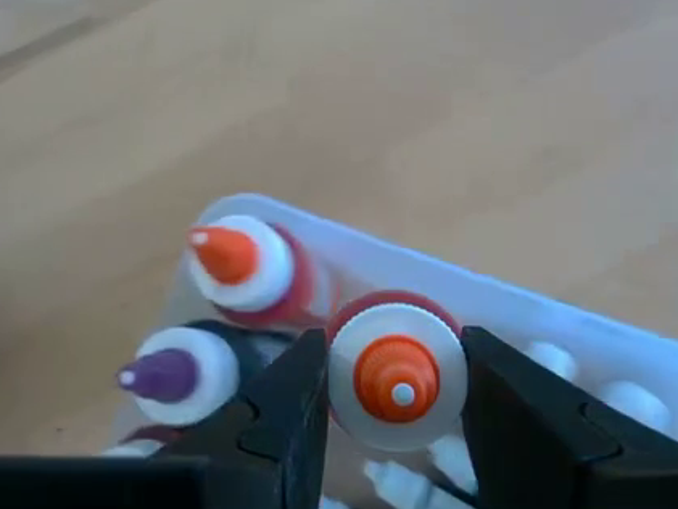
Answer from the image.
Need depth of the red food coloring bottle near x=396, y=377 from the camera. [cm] 8.9
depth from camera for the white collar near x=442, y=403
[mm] 92
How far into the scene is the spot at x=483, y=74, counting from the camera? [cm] 25.8
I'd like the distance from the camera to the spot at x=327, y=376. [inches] 3.6
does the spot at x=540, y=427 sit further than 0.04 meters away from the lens yes
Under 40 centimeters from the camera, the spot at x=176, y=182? yes
